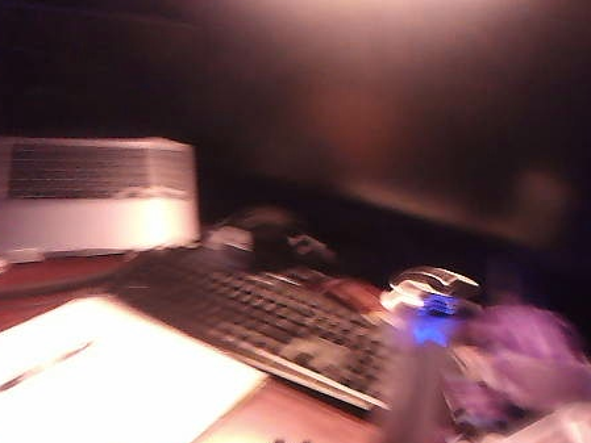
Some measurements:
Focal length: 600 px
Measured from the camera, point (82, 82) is one hundred five centimetres away.
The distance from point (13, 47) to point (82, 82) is eleven centimetres.
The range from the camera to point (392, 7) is eighty-one centimetres.
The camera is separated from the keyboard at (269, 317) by eighty centimetres.
